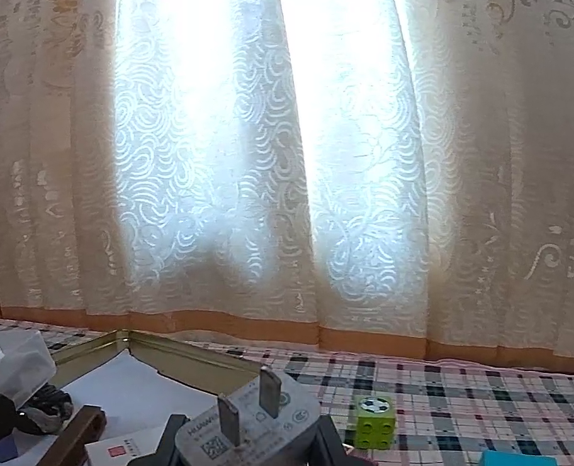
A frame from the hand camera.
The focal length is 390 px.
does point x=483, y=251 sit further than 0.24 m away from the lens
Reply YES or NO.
YES

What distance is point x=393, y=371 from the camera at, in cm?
I'd say 43 cm.

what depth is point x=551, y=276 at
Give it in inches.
17 in, roughly.

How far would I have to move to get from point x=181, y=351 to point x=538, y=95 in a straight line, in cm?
Looks like 53 cm.

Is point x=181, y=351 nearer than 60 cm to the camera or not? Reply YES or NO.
YES

